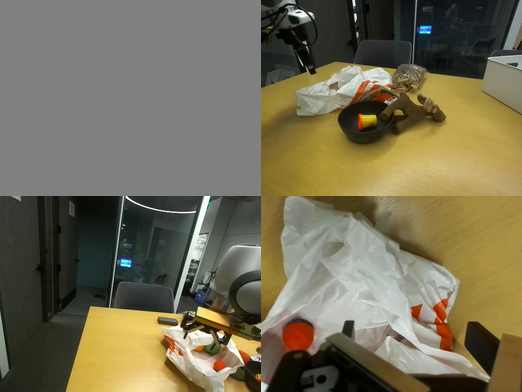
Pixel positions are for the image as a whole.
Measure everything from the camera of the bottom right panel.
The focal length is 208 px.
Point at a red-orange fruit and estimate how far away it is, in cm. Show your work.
Pixel: (298, 336)
Opposite edges: (282, 334), (313, 334)
Apparent span = 313 − 282 = 31 px
Physical span ≈ 4.4 cm
Depth = focal length × physical span ÷ apparent span = 208 × 4.4 ÷ 31 = 29.5 cm
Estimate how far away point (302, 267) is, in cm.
23.2
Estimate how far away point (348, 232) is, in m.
0.204
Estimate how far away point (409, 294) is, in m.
0.260
